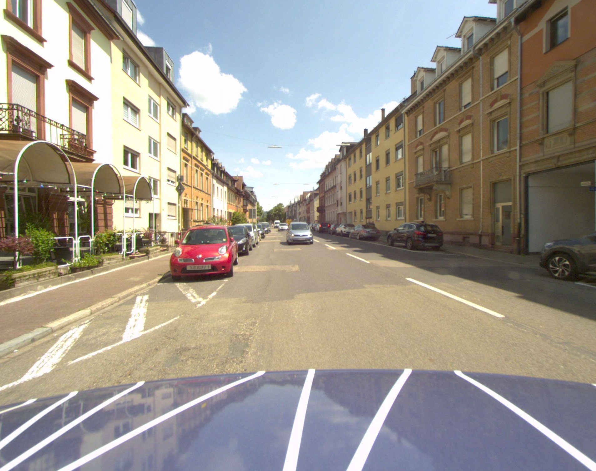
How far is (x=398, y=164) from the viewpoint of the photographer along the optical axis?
1021 inches

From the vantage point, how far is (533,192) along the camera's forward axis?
12.3 m

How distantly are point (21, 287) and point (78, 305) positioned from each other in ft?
4.69

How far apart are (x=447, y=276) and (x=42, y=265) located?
1038cm

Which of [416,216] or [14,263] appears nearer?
[14,263]

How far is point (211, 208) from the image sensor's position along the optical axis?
36.0 meters

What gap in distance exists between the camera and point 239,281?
823 cm

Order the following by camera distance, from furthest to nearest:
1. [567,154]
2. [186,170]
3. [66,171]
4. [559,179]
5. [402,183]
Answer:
[186,170] → [402,183] → [559,179] → [567,154] → [66,171]

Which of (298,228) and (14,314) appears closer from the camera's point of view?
(14,314)

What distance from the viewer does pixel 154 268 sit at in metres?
10.7

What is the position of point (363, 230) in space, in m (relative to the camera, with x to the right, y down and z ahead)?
(5.78, -0.42, 24.54)

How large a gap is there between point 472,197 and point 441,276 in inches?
429

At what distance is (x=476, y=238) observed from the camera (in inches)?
620

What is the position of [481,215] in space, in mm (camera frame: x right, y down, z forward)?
(10308, -1129, 15397)

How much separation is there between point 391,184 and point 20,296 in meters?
26.9

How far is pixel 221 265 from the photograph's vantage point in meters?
7.83

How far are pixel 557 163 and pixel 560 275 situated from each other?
20.7 feet

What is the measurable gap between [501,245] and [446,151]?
7.64m

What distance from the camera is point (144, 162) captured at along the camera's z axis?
61.5 ft

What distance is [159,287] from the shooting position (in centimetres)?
805

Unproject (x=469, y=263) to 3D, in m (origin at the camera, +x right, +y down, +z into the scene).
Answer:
(6.93, 1.10, 11.13)

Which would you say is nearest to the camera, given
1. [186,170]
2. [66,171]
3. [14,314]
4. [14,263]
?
[14,314]
